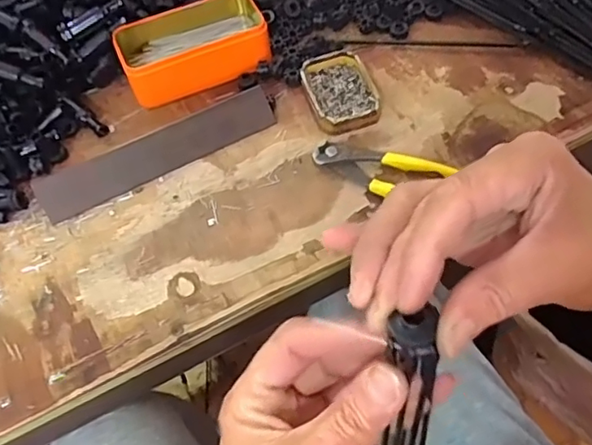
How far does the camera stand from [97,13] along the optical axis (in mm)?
548

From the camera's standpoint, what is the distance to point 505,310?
20.4 cm

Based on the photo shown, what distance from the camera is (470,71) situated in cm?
54.8

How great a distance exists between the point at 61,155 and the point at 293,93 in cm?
22.6

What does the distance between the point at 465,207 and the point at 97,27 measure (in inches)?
18.86

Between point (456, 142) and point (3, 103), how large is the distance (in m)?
0.409

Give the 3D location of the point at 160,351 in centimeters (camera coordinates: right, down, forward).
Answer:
(-10.0, 9.6, 42.7)

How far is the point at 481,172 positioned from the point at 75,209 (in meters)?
0.395

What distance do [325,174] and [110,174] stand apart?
0.192 metres

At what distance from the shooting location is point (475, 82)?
1.779 feet

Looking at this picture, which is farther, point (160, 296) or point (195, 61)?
point (195, 61)

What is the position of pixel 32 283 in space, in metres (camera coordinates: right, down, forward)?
(-0.211, 0.049, 0.464)

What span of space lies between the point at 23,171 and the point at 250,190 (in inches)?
8.15

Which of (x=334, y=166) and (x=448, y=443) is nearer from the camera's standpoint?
(x=448, y=443)

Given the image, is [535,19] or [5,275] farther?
[535,19]

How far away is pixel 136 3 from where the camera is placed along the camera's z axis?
1.886 ft

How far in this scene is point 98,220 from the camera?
1.614ft

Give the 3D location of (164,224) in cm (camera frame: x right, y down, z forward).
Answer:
(-11.1, 0.2, 48.7)

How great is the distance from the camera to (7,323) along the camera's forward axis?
446 millimetres

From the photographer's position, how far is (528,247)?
0.691ft

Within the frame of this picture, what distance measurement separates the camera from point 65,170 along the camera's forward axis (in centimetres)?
50.5

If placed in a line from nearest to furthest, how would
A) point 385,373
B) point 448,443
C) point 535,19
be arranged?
point 385,373 < point 448,443 < point 535,19

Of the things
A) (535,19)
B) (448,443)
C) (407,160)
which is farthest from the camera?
(535,19)
